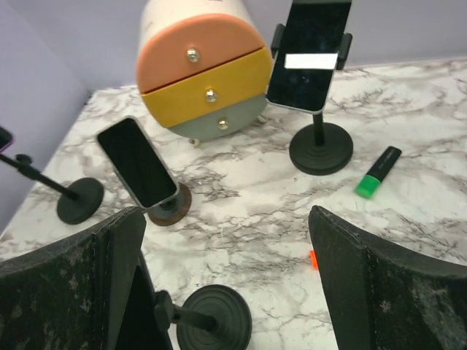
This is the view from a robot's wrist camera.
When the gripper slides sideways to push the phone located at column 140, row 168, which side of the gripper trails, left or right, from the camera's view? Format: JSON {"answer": "right"}
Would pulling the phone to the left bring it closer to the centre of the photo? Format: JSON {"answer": "no"}
